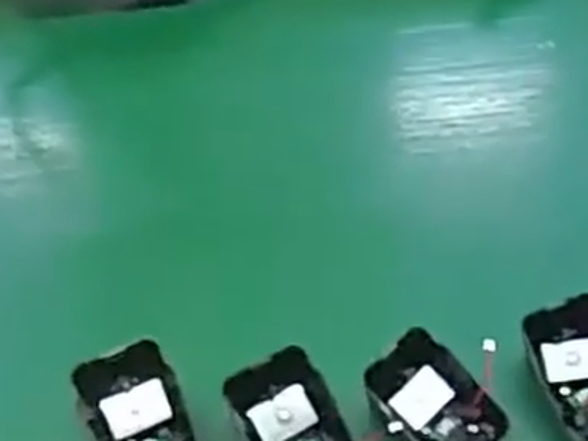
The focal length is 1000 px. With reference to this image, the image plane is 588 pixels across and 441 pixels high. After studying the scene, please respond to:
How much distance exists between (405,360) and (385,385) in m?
0.01

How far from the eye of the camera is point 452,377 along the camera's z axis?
0.48 meters

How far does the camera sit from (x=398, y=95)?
2.779 feet

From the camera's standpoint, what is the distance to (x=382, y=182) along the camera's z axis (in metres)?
0.91

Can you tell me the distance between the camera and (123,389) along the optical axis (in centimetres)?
48.5

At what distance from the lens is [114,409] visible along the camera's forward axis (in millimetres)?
487

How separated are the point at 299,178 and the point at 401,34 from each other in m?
0.17

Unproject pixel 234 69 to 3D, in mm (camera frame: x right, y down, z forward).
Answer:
(-47, -124, 842)

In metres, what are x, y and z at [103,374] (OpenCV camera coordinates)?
(-0.087, 0.072, 0.482)

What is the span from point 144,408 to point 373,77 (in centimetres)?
43.1

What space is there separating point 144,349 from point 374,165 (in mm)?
451

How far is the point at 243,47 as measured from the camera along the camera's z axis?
32.50 inches

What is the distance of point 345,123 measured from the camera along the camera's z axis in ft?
2.84

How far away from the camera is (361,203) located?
918mm

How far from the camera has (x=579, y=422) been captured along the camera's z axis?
0.47 m

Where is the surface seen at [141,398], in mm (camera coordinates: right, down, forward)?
(-71, 85, 492)
